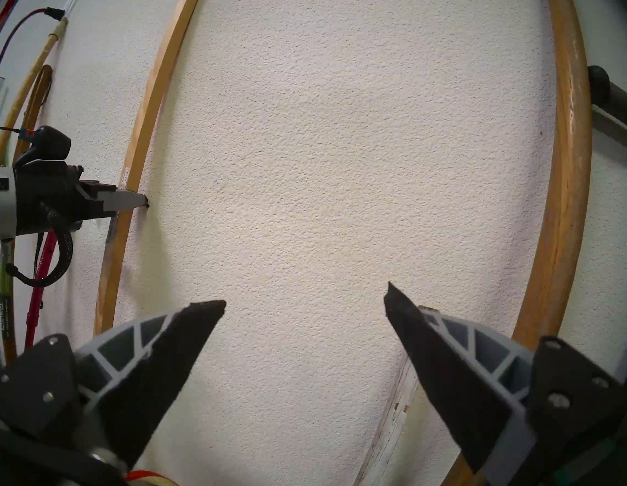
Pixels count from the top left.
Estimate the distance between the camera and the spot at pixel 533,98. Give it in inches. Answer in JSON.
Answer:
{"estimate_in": 9.4}
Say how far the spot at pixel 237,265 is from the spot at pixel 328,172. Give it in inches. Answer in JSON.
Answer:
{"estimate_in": 6.2}
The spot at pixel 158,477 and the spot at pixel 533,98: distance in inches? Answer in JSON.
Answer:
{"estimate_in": 29.9}
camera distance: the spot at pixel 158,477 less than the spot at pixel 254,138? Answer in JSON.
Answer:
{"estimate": false}
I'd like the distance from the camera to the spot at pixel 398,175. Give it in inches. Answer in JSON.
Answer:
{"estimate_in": 10.9}
